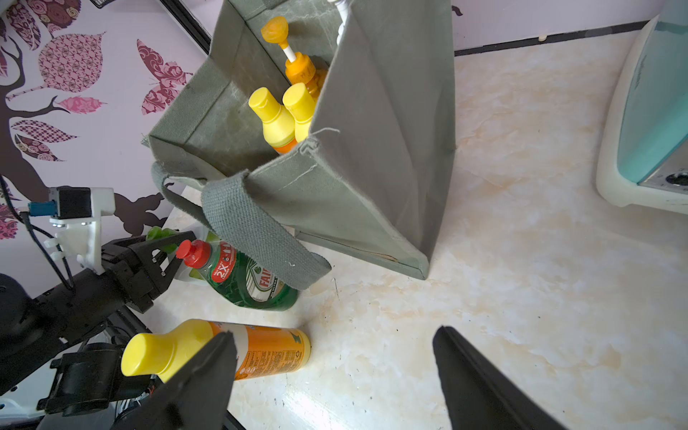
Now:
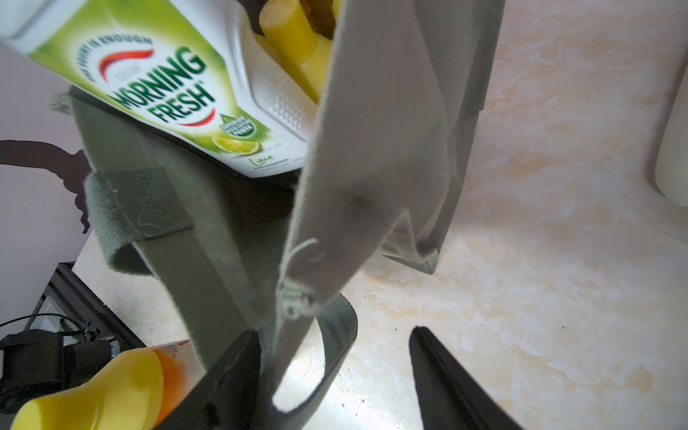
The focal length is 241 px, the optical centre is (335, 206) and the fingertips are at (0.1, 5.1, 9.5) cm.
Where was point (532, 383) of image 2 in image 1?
[518, 369]
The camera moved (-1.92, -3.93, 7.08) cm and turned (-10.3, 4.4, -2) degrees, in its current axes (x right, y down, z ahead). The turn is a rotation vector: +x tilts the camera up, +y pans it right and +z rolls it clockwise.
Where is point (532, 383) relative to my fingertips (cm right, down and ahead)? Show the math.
Same point in image 1: (518, 369)
Lens distortion: small
With the camera's turn undone = (518, 369) rotated by (10.3, -4.4, 2) degrees = (471, 311)
Parallax in y = 311 − 383 = -72 px
Pixels from centre = 311 − 206 = 105 px
Depth = (focal length × move down − pixels from centre × move ahead) / parallax = (241 × (-3.93) − 105 × 7.08) / (-72) = (-947.13 − 743.4) / (-72) = -1690.53 / (-72) = 23.5 cm
Right of the camera ≈ 19.3 cm
Down from the camera ≈ 16.1 cm
From the fingertips = (right, down, depth) − fingertips = (19.3, 16.1, 23.5) − (0.1, 5.1, 9.5) = (19.2, 11.0, 14.0) cm
Between the fingers? no
